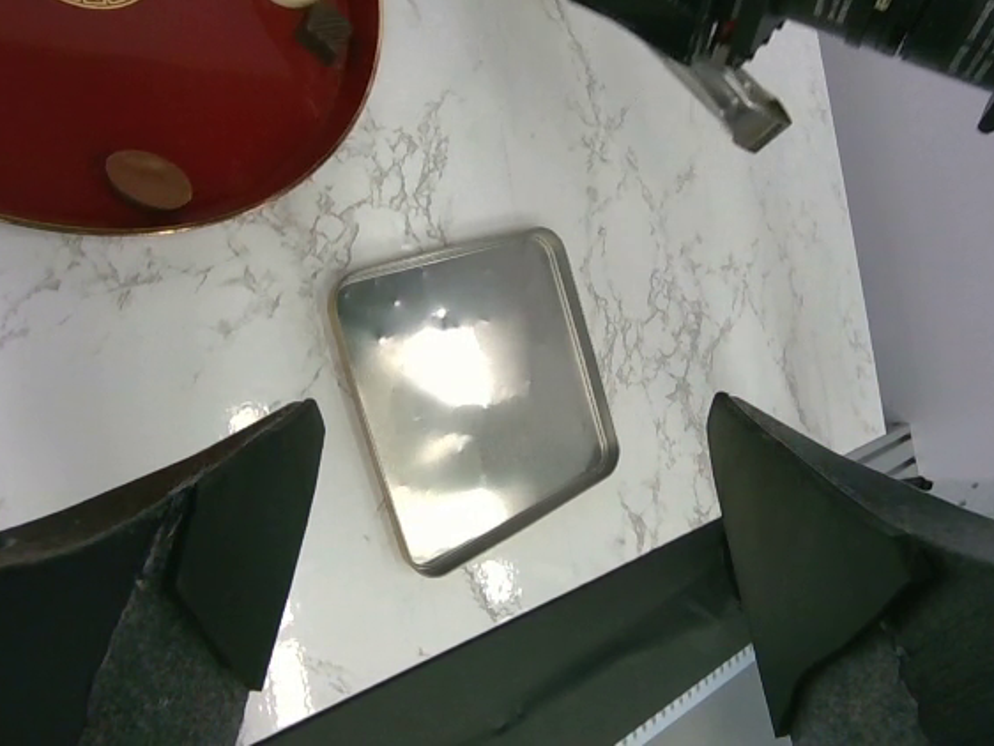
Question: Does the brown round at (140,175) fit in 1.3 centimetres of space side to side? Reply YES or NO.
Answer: NO

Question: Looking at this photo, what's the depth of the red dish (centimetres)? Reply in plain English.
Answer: Somewhere near 33.2 centimetres.

